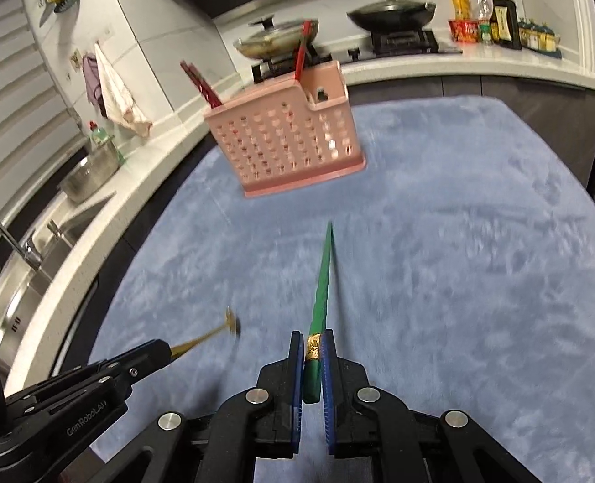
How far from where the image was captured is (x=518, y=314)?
0.17m

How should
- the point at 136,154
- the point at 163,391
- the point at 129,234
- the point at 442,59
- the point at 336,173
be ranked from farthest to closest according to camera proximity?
the point at 136,154 → the point at 442,59 → the point at 129,234 → the point at 336,173 → the point at 163,391

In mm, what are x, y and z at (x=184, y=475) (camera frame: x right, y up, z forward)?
(-31, -59, 50)

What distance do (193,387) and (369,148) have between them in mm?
398

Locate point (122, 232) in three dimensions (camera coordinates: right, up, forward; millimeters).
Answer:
(-348, 26, 484)

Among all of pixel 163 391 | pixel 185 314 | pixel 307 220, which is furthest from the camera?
pixel 307 220

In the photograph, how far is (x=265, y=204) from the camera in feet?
1.30

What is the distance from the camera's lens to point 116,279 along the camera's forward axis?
0.47 meters

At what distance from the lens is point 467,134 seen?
1.194 feet

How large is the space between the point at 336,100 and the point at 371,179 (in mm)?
112

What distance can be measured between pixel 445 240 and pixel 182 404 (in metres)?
0.30

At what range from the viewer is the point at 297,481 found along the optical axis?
0.481 feet

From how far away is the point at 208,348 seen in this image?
0.26 m

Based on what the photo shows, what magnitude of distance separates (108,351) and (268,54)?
98.8 centimetres

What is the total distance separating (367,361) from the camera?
19.7 centimetres

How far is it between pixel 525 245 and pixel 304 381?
245 millimetres

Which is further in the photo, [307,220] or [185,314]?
[307,220]

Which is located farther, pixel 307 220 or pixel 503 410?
pixel 307 220

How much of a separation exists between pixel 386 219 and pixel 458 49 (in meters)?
0.75

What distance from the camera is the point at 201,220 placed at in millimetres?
434

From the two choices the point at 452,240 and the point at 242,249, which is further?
the point at 242,249

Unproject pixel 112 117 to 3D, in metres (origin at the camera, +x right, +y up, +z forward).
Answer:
(-0.662, 0.459, 0.781)

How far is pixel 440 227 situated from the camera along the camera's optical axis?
261mm
